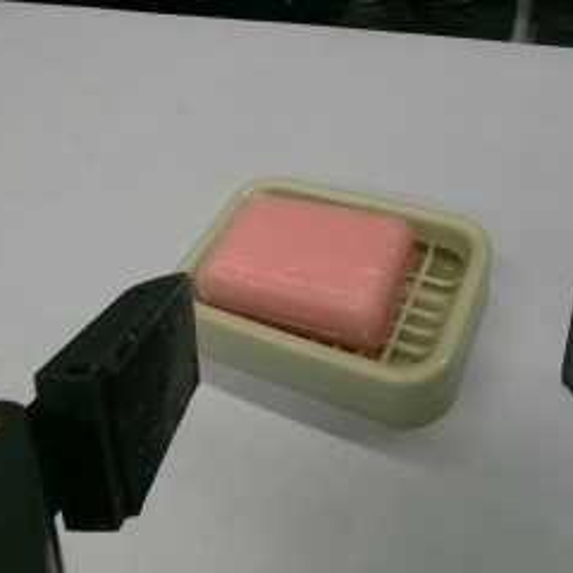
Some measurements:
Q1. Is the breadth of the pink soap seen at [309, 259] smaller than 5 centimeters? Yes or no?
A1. no

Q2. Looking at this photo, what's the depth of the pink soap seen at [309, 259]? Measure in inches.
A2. 7.7 inches

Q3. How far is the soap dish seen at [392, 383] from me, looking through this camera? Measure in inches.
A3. 7.0 inches

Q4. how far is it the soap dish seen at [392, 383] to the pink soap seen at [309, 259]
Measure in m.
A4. 0.056 meters

